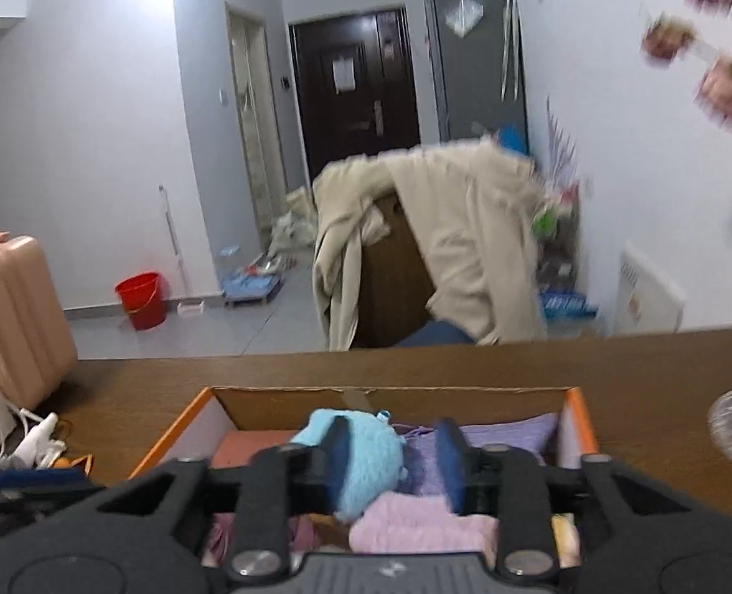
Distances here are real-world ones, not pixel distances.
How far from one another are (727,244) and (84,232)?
342.3 centimetres

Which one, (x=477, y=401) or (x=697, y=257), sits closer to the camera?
(x=477, y=401)

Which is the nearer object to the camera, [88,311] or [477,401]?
[477,401]

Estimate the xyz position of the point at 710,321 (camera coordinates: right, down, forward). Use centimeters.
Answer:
(71.6, 4.3, 77.1)

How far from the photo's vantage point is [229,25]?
9.780 ft

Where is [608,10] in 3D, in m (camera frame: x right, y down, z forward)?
(0.713, -0.885, 1.064)

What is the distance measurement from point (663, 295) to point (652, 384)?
72.8 centimetres

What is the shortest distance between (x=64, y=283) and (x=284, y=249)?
70.91 inches

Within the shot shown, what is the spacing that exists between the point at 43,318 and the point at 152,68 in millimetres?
2434

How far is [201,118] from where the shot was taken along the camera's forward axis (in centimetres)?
264.8

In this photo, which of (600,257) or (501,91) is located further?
(501,91)

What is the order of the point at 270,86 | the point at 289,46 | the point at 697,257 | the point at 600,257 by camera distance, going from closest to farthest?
the point at 697,257 < the point at 600,257 < the point at 270,86 < the point at 289,46

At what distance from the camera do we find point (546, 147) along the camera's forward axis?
2.219 m

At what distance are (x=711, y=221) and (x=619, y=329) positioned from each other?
25.11 inches

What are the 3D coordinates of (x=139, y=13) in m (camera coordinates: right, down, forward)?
(-1.409, -1.738, 2.197)

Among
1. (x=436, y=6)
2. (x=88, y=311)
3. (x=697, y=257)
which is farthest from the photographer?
(x=88, y=311)

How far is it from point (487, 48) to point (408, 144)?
1.952m

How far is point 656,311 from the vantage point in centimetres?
103.1

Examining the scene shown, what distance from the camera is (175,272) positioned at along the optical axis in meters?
2.837

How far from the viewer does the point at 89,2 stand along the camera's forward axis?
217.0 centimetres

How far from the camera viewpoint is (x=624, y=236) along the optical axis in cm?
127.4

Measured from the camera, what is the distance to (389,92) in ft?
13.965

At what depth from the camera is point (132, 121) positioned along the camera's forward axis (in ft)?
8.105
